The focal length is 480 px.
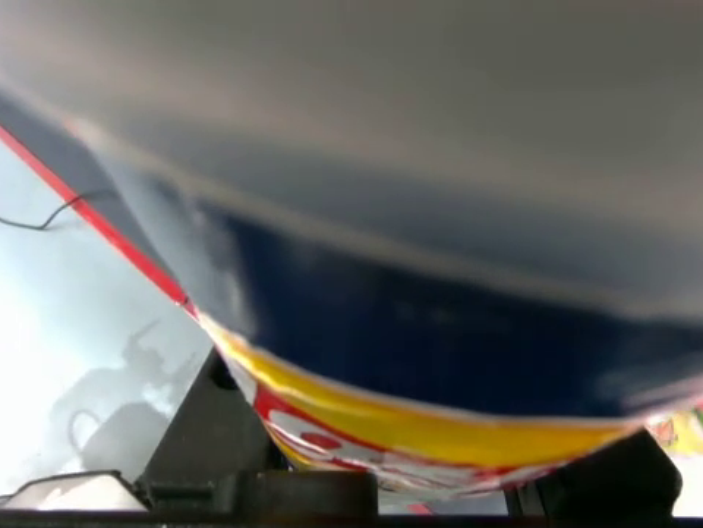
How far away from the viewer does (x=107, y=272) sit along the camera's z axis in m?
1.261

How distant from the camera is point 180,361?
1.174 meters

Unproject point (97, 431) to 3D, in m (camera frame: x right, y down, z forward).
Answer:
(-0.595, 0.393, 1.110)

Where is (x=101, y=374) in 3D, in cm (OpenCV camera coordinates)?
(-61.0, 27.0, 115.9)

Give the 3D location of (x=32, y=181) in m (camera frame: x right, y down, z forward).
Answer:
(-0.920, -0.239, 1.364)

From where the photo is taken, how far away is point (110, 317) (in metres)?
1.212

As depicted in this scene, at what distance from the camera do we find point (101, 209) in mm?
1263

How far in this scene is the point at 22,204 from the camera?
1.332 m

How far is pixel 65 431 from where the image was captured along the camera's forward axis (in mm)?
1108

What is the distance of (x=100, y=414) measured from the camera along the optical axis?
3.687 feet

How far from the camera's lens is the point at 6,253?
1.272 meters

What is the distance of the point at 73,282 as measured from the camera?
4.090 ft
